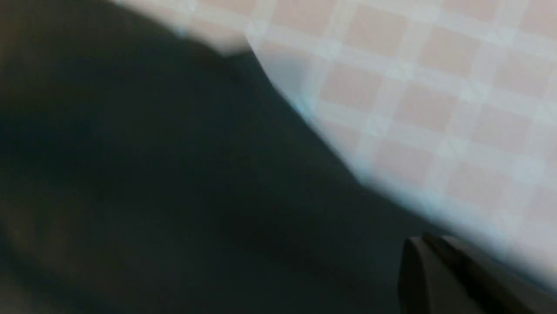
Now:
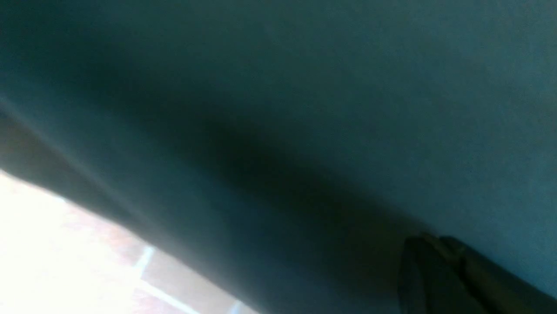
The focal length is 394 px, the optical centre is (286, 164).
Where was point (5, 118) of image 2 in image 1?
out of view
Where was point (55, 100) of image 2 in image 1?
out of view
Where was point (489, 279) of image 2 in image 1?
on the gripper
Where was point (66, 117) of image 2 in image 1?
out of view
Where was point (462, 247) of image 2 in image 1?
on the gripper
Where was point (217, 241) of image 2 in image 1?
out of view
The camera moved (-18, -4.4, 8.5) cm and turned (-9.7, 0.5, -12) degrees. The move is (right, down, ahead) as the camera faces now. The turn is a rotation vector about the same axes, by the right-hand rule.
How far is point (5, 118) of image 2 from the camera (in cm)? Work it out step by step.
Match in image 1: out of view, so can't triangulate
Depth by eye ≈ 15.8 cm
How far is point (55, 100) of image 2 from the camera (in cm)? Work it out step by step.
Match in image 1: out of view, so can't triangulate
Depth by eye ≈ 14.9 cm
